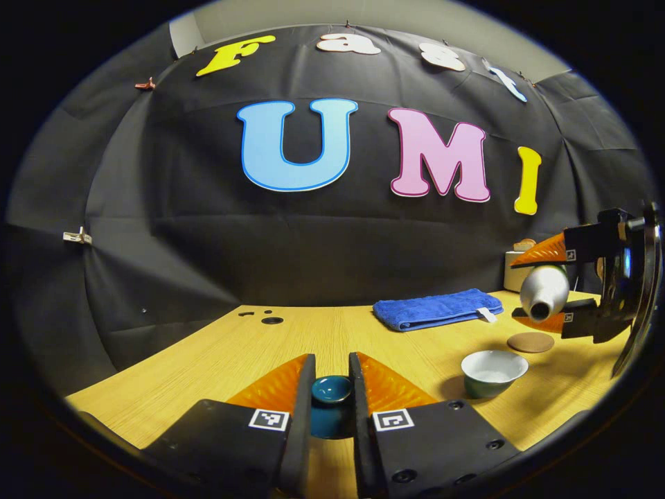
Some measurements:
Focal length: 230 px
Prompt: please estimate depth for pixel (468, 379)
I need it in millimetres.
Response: The depth is 163 mm.

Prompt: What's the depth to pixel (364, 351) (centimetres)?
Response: About 35.3 cm.

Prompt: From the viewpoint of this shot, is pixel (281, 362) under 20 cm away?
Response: No

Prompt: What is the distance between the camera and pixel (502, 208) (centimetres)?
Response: Roughly 62.3 cm.

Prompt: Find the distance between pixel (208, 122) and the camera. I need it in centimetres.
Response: Around 48.5 cm.

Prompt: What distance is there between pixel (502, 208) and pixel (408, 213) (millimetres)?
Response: They're about 404 mm apart.

